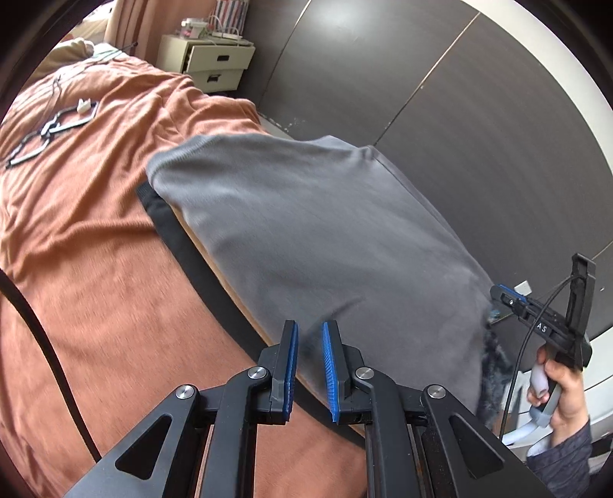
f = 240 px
farther from camera: the point at (462, 102) than the point at (172, 359)? Answer in JSON.
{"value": true}
How far is the dark wardrobe doors at (459, 126) from me, looking through this camera? I need it in centimetres. Round it. Answer in JSON.
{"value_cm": 66}
At which pixel can you see a grey garment, and how far away, in centimetres? Answer in JSON.
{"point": [314, 245], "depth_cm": 17}
Quick one: depth of the point at (404, 236)? I need it in centimetres. Round it. Answer in JSON.
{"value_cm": 22}
